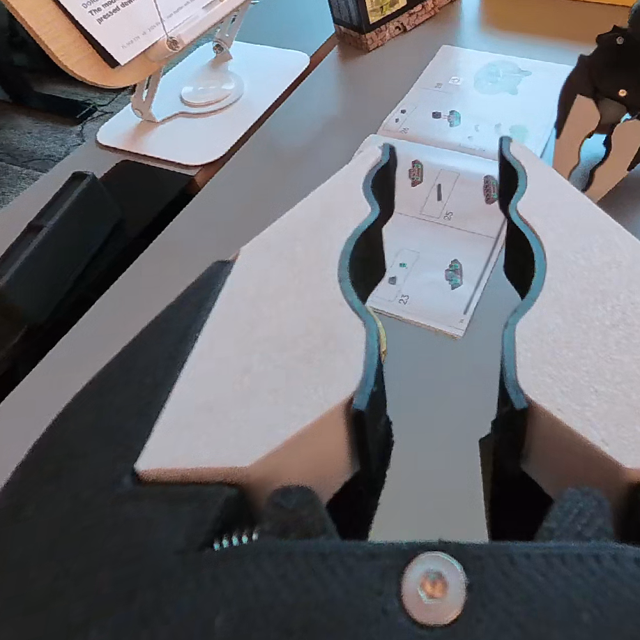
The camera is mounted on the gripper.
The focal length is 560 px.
The booklet located at (477, 100) sits 58 cm from the camera.
Of the two, point (576, 44) and point (560, 136), the farther is point (576, 44).
The distance from the camera to point (371, 401) comes out to 8 cm.
Comparing point (12, 578) with point (436, 274), the nearer to the camera is point (12, 578).
